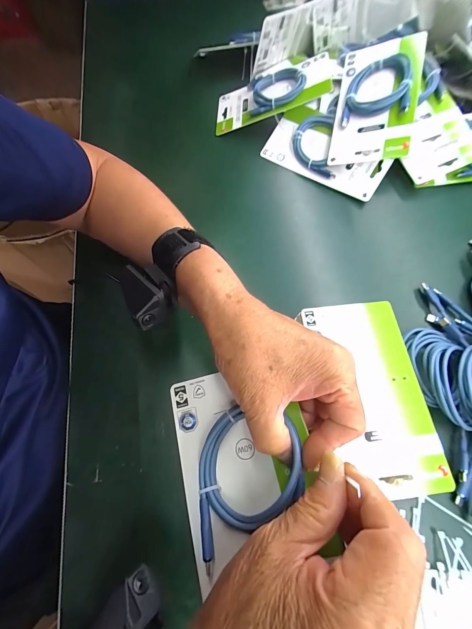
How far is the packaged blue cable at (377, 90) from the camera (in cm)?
37.1
